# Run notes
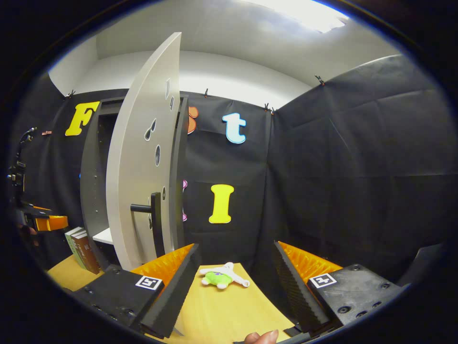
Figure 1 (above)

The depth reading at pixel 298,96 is 88 centimeters.
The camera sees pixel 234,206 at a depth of 109 centimeters.
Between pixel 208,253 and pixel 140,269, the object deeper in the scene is pixel 208,253.
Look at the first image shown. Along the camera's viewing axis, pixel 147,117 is 20 centimeters out.
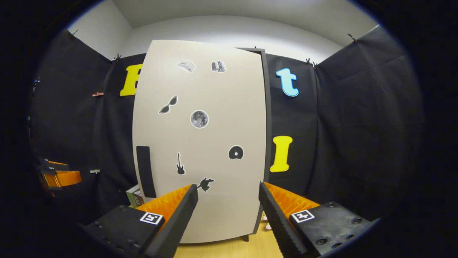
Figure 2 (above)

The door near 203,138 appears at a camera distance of 32 centimeters.
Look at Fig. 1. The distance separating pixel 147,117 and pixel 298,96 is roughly 105 centimeters.
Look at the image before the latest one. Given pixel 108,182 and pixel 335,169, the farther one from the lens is pixel 335,169.
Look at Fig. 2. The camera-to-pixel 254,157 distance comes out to 36 centimeters.
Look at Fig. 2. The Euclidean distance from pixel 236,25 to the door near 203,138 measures 136 centimeters.
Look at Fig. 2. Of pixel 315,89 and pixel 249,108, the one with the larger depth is pixel 315,89.
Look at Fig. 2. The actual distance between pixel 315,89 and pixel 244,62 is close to 99 centimeters.
